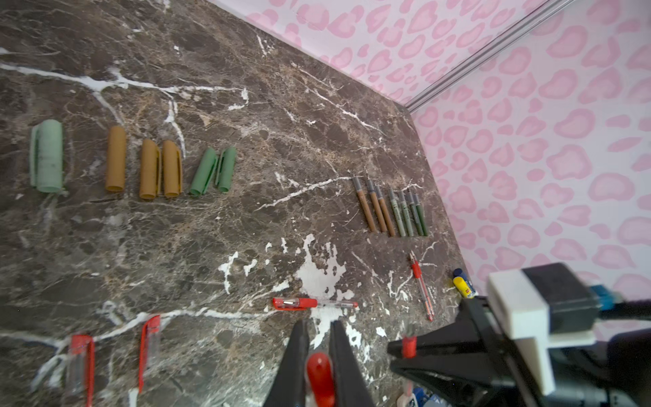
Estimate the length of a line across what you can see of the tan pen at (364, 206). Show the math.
True size ≈ 11.1 cm
Edges: (354, 176), (373, 231)
Size in pixels = √((373 − 354)² + (231 − 176)²) = 58 px
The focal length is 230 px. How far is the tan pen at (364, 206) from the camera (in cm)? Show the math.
Distance from the camera = focal length × true size / size in pixels = 230 × 11.1 / 58 = 44.0 cm
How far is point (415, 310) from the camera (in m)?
0.47
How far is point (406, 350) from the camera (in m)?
0.21
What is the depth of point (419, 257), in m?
0.55
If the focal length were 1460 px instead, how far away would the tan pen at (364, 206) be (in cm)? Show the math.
Distance from the camera = focal length × true size / size in pixels = 1460 × 11.1 / 58 = 279.4 cm
